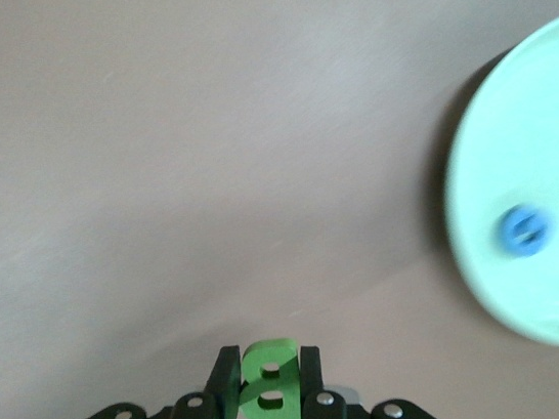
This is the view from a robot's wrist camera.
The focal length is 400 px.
> camera to the spot at pixel [130, 204] distance pls
230 millimetres
> how far behind the green letter located at [268, 382], depth-wise, is the blue letter located at [524, 231]?
96 millimetres
> In this image, which is closer: the spot at pixel [217, 383] or the spot at pixel [314, 413]?
the spot at pixel [314, 413]
> Looking at this photo, would you say the spot at pixel [43, 221] is nearer to the camera than the spot at pixel [520, 417]? Reply YES or NO.
YES
> How far would I have to move to get from the spot at pixel [314, 413] to the green letter located at [268, 382] in a straight line?
41 millimetres
> More than 110 millimetres between the camera and the spot at pixel [412, 268]? Reply YES or NO.
YES
